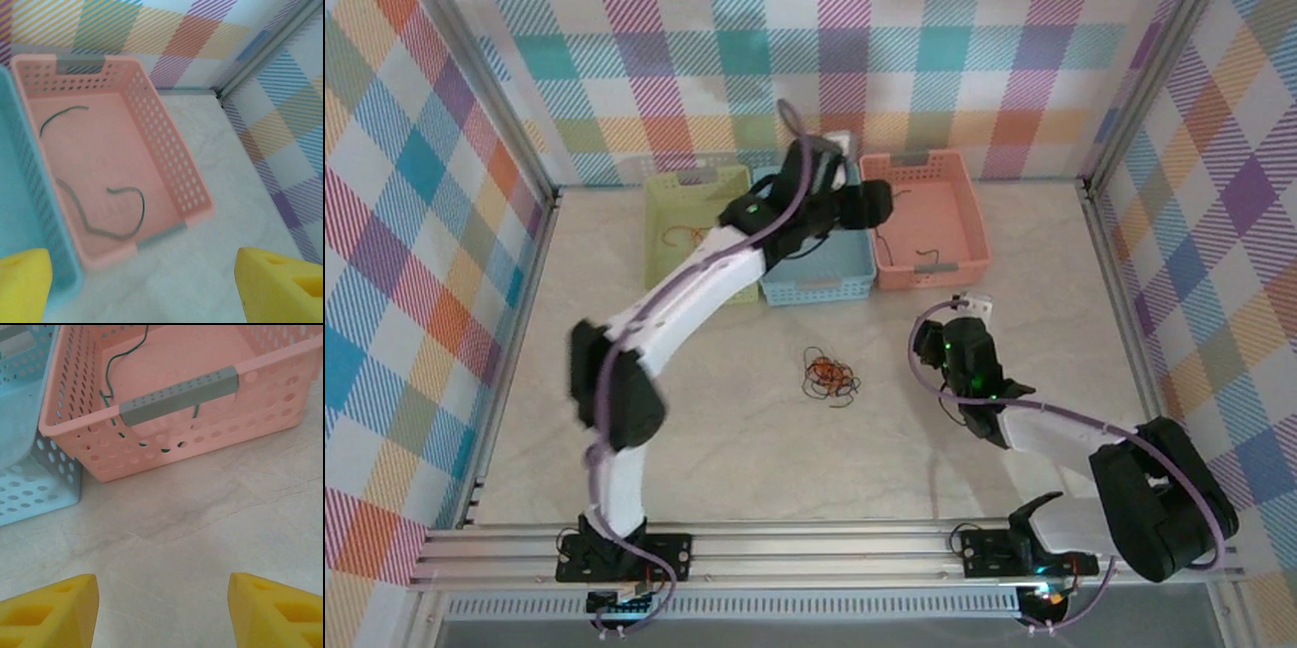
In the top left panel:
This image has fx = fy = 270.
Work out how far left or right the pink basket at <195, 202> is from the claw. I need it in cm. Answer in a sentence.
Centering the tool tip on the pink basket at <195, 202> calls for a sideways translation of 8.4 cm to the right.

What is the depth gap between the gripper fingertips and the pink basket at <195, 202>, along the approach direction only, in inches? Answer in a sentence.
Counting only the direction the gripper points, the pink basket at <195, 202> is ahead of the jaw tips by 10.7 in.

